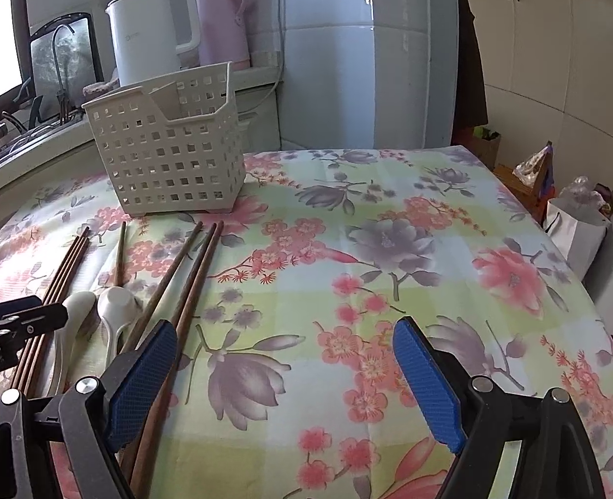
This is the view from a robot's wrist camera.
**Is point (x=374, y=383) nearer the camera than point (x=275, y=9), or is it the reverse?**
Should be point (x=374, y=383).

**Need depth of point (x=346, y=344) from the camera. [cm]**
Maybe 18.7 centimetres.

**What's the 3D distance point (x=374, y=383) to point (x=256, y=24) (cm)?**
It's about 82.7 centimetres.

**Next: point (x=327, y=342) or point (x=256, y=24), which is closer to the camera?**
Going with point (x=327, y=342).

